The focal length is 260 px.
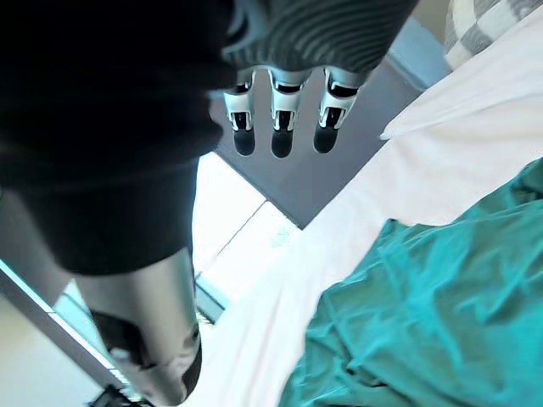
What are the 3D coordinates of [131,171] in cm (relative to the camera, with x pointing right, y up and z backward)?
(-2.6, 0.8, -5.0)

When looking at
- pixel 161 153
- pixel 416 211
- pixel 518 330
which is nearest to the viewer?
pixel 161 153

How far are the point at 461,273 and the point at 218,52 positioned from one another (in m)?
0.270

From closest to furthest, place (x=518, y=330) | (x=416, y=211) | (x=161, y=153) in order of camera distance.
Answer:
1. (x=161, y=153)
2. (x=518, y=330)
3. (x=416, y=211)

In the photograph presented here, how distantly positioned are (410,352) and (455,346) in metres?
0.036

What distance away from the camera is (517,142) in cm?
33.5

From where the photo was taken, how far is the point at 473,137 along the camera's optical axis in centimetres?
42.1

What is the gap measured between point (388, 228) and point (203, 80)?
0.416 m

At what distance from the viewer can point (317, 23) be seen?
0.207ft

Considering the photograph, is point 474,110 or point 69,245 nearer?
point 69,245

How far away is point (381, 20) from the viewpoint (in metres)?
0.067

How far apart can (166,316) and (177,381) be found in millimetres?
23

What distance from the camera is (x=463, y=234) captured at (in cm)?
25.5

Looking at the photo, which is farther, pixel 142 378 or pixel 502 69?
pixel 502 69

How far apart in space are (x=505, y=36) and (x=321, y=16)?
0.786m

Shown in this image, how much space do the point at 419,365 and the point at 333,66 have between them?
0.239m

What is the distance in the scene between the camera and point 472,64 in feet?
1.932

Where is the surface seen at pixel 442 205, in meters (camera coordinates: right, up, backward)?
(0.262, 0.012, -0.377)

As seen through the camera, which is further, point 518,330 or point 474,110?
point 474,110

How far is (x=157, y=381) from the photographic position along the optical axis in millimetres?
71

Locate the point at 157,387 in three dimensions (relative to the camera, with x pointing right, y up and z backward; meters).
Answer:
(-0.030, -0.049, -0.072)

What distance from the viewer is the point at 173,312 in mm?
67

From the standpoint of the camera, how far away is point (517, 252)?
21.3cm
